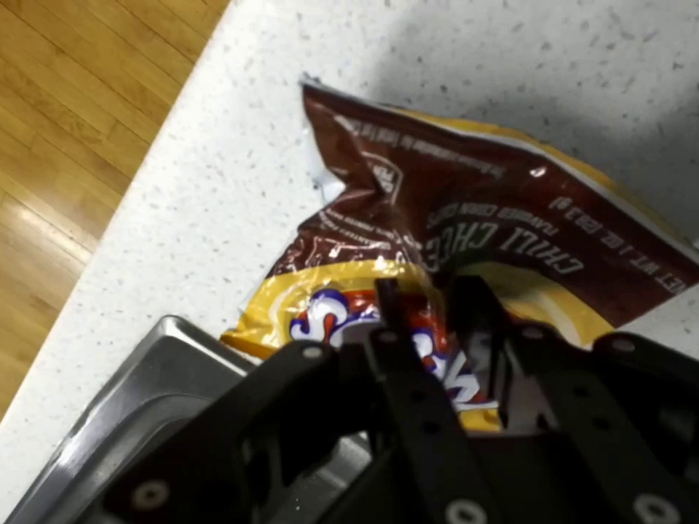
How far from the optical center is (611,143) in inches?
6.75

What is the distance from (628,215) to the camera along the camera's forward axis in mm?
142

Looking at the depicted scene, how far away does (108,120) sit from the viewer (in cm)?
124.5

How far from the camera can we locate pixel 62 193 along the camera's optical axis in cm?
139.3

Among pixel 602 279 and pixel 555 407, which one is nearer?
pixel 555 407

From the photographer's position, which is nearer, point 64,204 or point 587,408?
point 587,408

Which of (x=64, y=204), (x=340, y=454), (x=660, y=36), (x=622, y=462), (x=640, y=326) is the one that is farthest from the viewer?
(x=64, y=204)

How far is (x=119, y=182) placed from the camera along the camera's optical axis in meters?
1.335

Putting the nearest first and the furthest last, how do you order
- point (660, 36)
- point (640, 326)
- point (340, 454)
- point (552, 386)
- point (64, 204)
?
point (552, 386) < point (660, 36) < point (640, 326) < point (340, 454) < point (64, 204)

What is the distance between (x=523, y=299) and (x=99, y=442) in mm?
273

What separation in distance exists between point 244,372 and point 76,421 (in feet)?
0.449

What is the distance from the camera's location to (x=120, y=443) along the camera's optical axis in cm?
31.5

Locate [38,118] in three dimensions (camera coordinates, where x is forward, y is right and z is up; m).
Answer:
(1.290, -0.763, 0.354)

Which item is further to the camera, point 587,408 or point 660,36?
point 660,36

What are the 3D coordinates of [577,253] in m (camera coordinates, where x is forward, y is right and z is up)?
(0.153, 0.064, 0.002)

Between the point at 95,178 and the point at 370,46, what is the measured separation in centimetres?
135.6

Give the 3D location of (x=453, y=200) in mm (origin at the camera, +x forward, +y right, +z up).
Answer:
(143, 28, 16)

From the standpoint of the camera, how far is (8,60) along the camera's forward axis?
1.229 meters

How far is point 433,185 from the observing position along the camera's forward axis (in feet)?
0.456

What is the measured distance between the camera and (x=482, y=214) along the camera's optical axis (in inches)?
5.77

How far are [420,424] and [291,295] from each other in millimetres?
89

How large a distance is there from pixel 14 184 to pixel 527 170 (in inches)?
63.32
